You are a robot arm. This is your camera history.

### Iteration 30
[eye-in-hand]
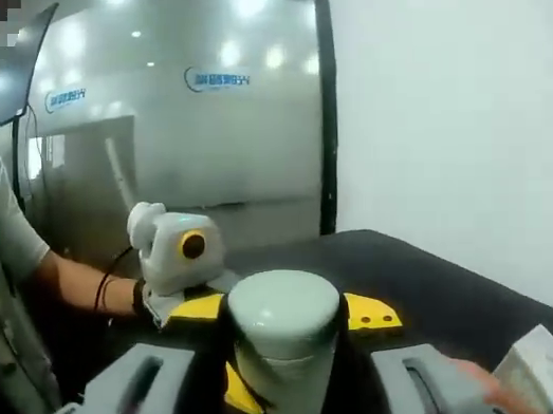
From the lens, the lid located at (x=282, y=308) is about 9.6 centimetres away.
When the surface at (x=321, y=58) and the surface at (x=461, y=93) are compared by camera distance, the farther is the surface at (x=321, y=58).
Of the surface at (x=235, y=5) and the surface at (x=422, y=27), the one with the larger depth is the surface at (x=235, y=5).
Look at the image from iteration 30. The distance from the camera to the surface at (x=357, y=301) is 9.5 centimetres.

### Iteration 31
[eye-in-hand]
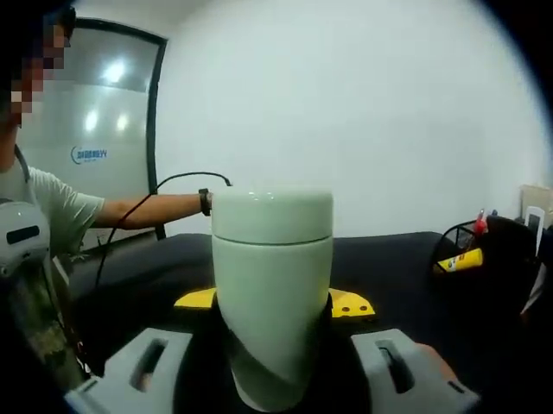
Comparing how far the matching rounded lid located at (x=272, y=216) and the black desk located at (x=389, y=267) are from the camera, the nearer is the matching rounded lid.
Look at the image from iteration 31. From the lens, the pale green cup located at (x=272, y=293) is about 6.6 centimetres away.
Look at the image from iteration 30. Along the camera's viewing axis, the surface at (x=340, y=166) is 81.9 centimetres out.
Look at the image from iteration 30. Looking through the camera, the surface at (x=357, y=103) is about 66.9 centimetres away.
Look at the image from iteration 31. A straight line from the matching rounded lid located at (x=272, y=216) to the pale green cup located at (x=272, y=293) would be 3.1 centimetres long.
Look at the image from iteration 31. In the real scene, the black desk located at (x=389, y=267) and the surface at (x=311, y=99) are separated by 56.9 centimetres, point to point.
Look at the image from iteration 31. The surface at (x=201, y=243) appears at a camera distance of 70.1 centimetres.
